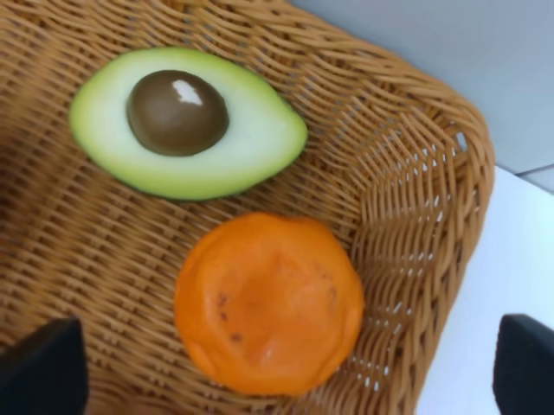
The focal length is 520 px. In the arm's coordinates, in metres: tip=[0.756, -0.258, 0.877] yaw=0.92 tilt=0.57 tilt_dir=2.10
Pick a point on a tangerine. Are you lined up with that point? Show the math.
Tangerine: pixel (267, 303)
Going straight down, the gripper lands at: (245, 323)
Gap right in the picture ≈ 0.009 m
Gap up in the picture ≈ 0.007 m
Picture right, in the arm's axes = (cos(yaw), sin(yaw)) = (cos(0.92), sin(0.92)) = (0.606, 0.796)
Picture up, in the arm's axes = (-sin(yaw), cos(yaw)) = (-0.796, 0.606)
Move = gap right × picture right + gap up × picture up = 0.009 × (0.606, 0.796) + 0.007 × (-0.796, 0.606) = (0.000, 0.011) m
Goal = tip + move = (0.756, -0.258) + (0.000, 0.011) = (0.756, -0.247) m
Distance to move = √(0.000² + 0.011²) = 0.011 m
Lined up (within 0.02 m)? 0.011 < 0.02, so yes
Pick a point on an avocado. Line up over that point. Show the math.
Avocado: pixel (187, 122)
Going straight down, the gripper lands at: (245, 323)
Gap right in the picture ≈ -0.021 m
Gap up in the picture ≈ 0.075 m
Picture right, in the arm's axes = (cos(yaw), sin(yaw)) = (cos(0.92), sin(0.92)) = (0.606, 0.796)
Picture up, in the arm's axes = (-sin(yaw), cos(yaw)) = (-0.796, 0.606)
Move = gap right × picture right + gap up × picture up = -0.021 × (0.606, 0.796) + 0.075 × (-0.796, 0.606) = (-0.072, 0.029) m
Goal = tip + move = (0.756, -0.258) + (-0.072, 0.029) = (0.684, -0.229) m
Distance to move = √((-0.072)² + 0.029²) = 0.078 m
Lined up already (within 0.02 m)? 0.078 ≥ 0.02, so no
